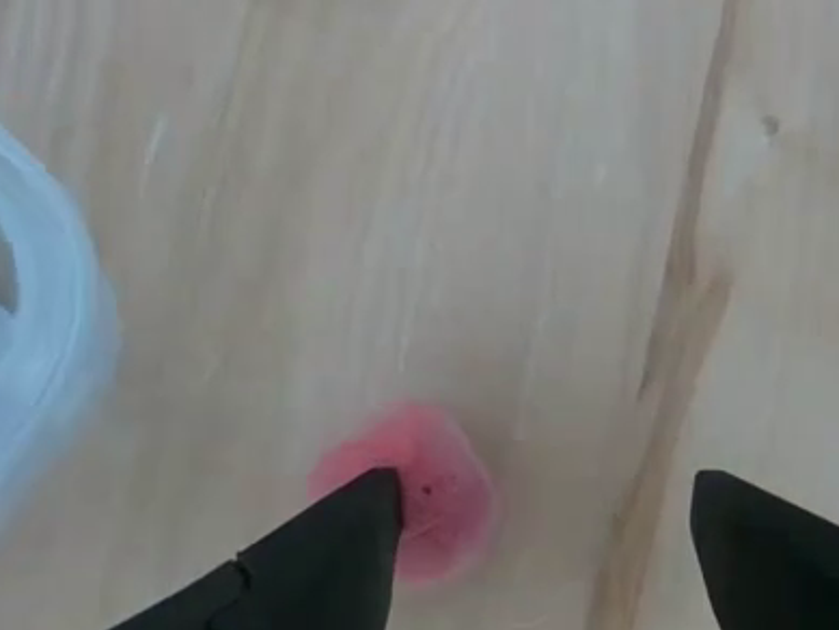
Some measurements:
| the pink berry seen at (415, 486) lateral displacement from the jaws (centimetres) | left: 2.3 |
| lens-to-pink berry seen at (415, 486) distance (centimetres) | 13.2 |
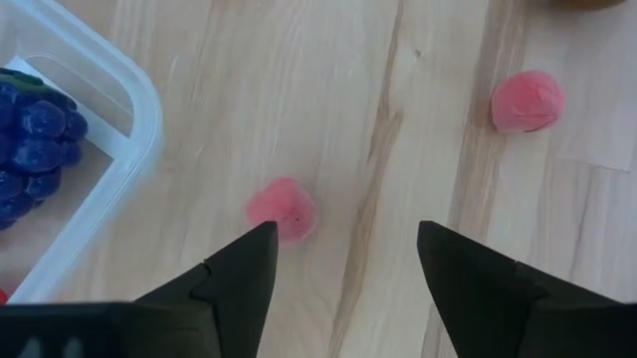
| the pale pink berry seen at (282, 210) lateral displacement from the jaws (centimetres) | left: 2.9 |
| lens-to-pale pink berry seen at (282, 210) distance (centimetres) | 15.4 |
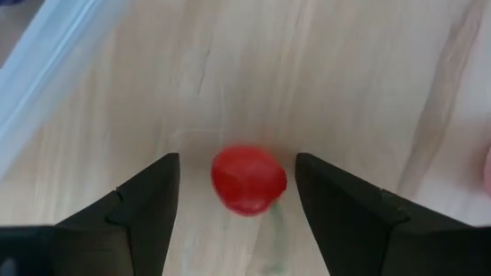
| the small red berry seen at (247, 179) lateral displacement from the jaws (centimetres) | right: 0.2 |
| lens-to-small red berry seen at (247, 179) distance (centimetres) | 10.2 |
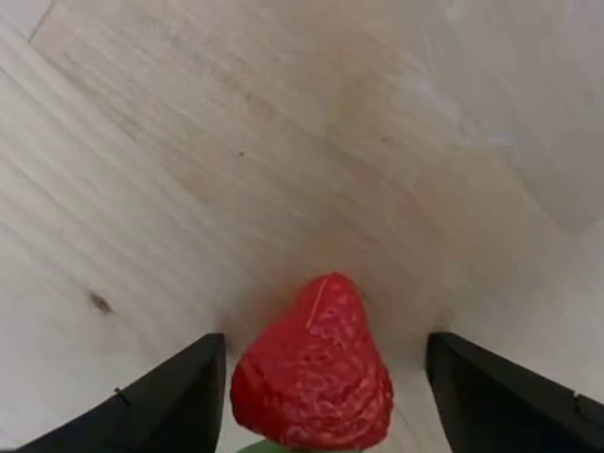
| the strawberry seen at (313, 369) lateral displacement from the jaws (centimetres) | left: 0.5 |
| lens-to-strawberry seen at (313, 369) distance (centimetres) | 8.4 |
